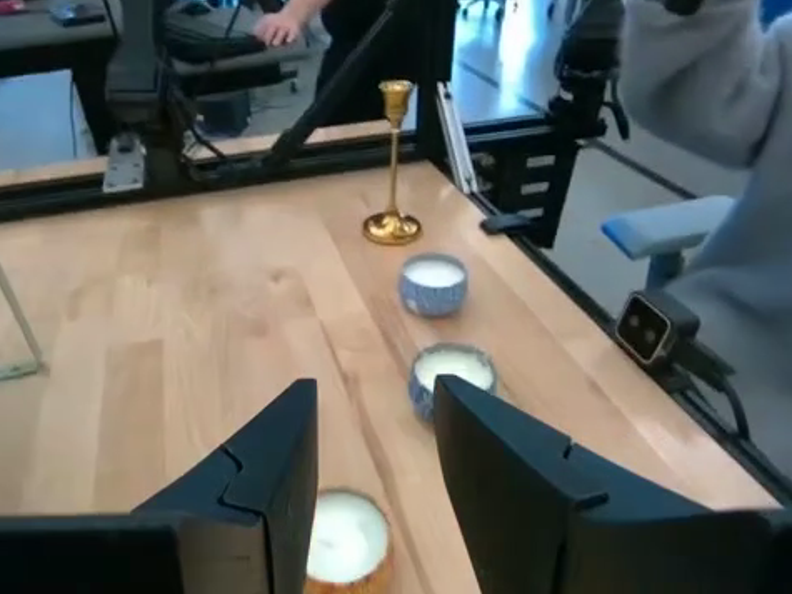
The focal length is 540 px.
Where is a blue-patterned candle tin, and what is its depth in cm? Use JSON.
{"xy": [434, 277], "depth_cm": 48.1}
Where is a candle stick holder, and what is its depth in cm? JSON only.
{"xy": [392, 227], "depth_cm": 59.9}
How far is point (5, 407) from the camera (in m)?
0.421
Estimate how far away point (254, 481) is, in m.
0.065
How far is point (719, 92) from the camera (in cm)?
48.8
